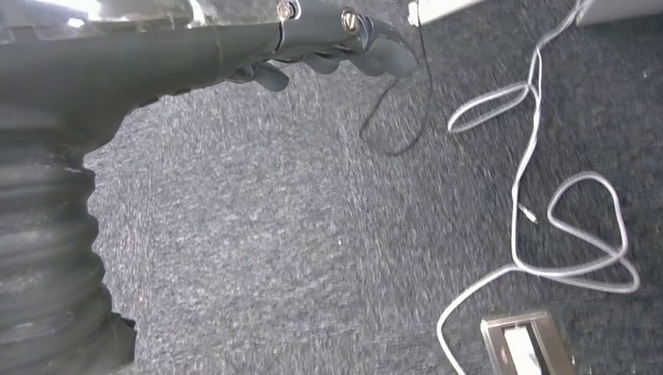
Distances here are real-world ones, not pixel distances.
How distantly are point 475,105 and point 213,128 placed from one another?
660mm

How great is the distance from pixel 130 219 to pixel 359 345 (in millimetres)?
629

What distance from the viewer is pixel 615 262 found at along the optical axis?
1.998 ft

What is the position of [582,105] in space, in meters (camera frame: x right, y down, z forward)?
(0.542, -0.171, 0.723)

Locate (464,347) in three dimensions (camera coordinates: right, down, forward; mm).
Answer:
(251, 307, 631)

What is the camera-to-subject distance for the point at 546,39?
0.773m

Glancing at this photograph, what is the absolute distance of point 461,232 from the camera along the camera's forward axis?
2.291 feet

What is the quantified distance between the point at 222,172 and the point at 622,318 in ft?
2.863

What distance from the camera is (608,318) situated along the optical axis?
1.948ft

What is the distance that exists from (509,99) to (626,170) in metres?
0.262

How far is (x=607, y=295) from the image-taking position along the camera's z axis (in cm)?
60.4

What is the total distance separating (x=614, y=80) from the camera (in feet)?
2.375

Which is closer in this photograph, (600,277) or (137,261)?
(600,277)

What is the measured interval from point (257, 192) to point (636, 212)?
2.560 feet

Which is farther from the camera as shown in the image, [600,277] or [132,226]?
[132,226]

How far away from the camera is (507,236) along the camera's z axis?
2.210 feet

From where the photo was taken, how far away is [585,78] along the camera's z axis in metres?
0.741

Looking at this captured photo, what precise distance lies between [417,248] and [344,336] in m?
0.231

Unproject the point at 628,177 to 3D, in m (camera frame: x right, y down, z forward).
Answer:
(0.583, -0.013, 0.657)

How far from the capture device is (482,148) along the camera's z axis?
745mm
